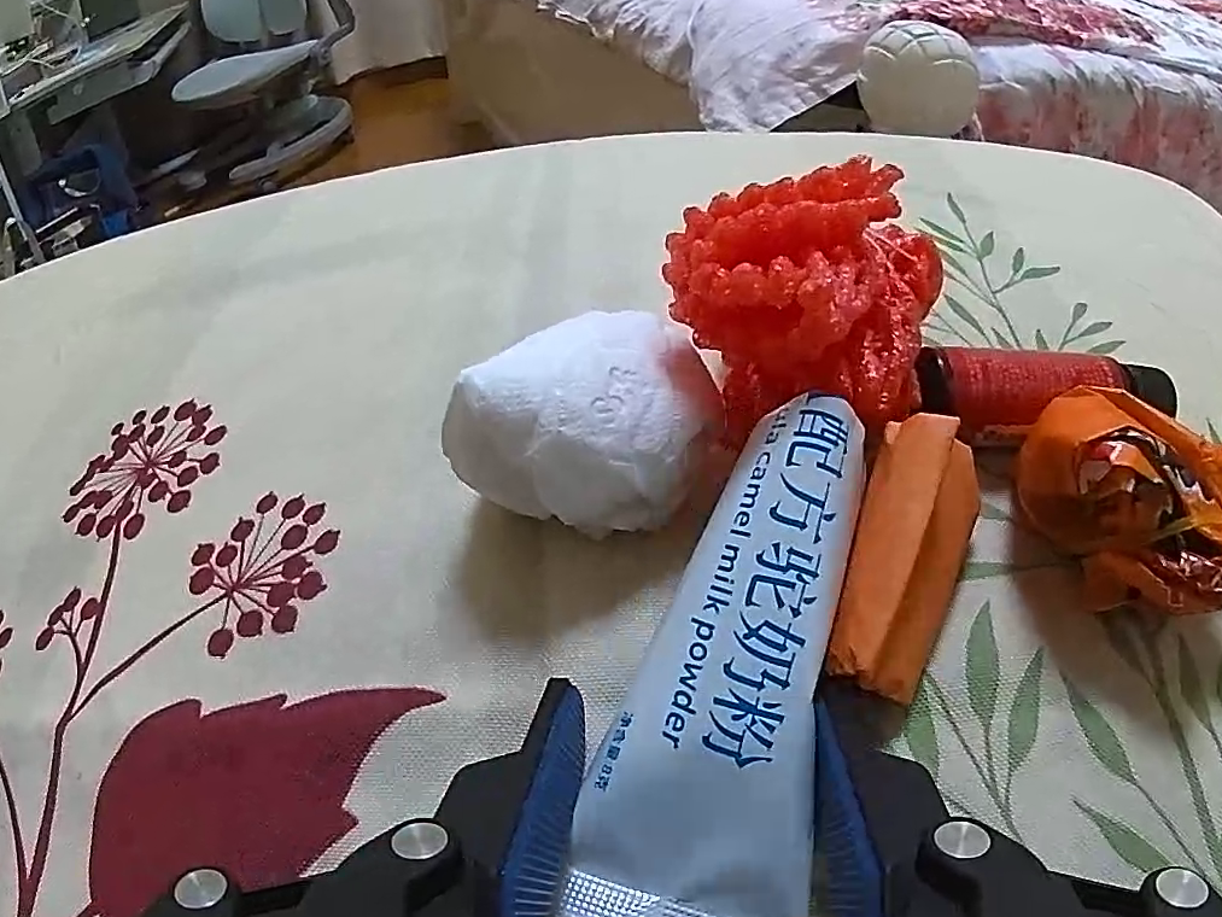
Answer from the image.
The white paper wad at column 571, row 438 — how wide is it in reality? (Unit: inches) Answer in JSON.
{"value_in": 1.9}
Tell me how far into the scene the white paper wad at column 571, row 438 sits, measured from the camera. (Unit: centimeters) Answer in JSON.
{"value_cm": 12.3}
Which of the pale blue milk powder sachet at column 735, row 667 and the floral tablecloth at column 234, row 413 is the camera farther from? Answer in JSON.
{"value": "floral tablecloth"}
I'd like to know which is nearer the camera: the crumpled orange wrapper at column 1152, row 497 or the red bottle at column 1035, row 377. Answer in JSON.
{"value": "crumpled orange wrapper"}
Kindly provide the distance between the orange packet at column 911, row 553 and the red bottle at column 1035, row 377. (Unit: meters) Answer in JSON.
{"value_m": 0.065}
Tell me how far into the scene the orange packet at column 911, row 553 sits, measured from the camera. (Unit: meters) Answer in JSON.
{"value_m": 0.122}
